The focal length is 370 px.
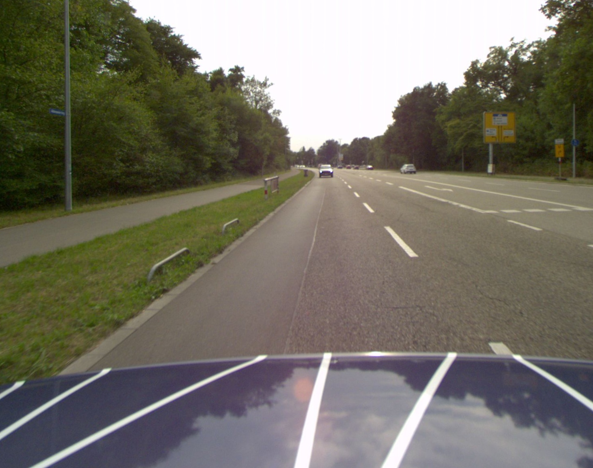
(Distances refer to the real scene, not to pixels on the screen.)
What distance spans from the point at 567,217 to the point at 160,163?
59.1 feet

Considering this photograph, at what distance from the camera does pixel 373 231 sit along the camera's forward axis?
9301mm

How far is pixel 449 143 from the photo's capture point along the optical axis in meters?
57.5

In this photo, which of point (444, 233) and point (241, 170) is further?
point (241, 170)

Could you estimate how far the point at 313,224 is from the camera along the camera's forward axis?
1075 cm

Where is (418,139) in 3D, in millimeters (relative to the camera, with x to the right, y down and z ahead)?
(25300, -19229, 71452)

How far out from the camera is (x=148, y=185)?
21.1m

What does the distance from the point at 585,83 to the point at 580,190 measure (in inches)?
580

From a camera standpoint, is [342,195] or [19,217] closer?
[19,217]

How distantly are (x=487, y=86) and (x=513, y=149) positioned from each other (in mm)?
17252

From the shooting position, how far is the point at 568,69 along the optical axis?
2296 centimetres

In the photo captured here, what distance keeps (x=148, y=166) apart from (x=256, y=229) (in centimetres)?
1030

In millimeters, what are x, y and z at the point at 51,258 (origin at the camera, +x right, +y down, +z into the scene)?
(-4439, 380, 7370)

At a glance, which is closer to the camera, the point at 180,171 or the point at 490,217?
the point at 490,217

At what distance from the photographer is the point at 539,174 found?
32956mm

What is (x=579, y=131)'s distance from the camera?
2967cm

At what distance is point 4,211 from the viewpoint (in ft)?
43.3

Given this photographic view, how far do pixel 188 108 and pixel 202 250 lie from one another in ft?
58.4

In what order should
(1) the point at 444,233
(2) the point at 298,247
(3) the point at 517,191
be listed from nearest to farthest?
1. (2) the point at 298,247
2. (1) the point at 444,233
3. (3) the point at 517,191

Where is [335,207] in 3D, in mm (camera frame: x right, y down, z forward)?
(1622, -1103, 14718)

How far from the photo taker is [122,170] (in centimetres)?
1680

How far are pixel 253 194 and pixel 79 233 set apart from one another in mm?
12423

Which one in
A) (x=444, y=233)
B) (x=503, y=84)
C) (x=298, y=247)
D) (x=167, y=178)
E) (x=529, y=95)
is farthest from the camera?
(x=503, y=84)
